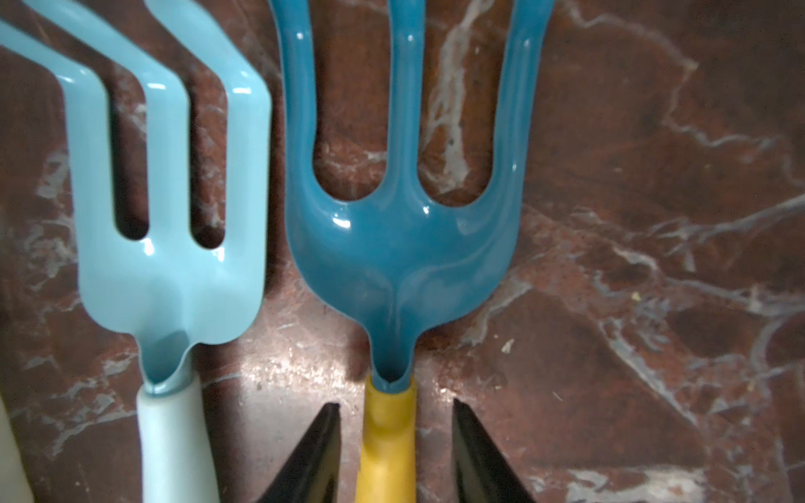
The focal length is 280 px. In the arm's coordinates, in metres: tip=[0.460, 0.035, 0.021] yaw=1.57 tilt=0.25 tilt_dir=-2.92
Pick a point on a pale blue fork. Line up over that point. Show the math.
Pale blue fork: pixel (174, 270)
Going straight down, the gripper lands at: (395, 414)
Offset right in the picture ≈ -0.076 m
Offset up in the picture ≈ 0.044 m
Picture right, in the arm's axes = (cos(yaw), sin(yaw)) = (cos(1.57), sin(1.57)) = (0.001, 1.000)
Picture up, in the arm's axes = (-sin(yaw), cos(yaw)) = (-1.000, 0.001)
Move = offset right · picture right + offset up · picture up = -0.076 · (0.001, 1.000) + 0.044 · (-1.000, 0.001) = (-0.044, -0.076) m
Goal = tip + move = (0.460, 0.035) + (-0.044, -0.076) = (0.416, -0.041) m
Length of the move = √((-0.044)² + (-0.076)²) = 0.088 m
Lined up to begin with (within 0.02 m)? 0.088 ≥ 0.02, so no
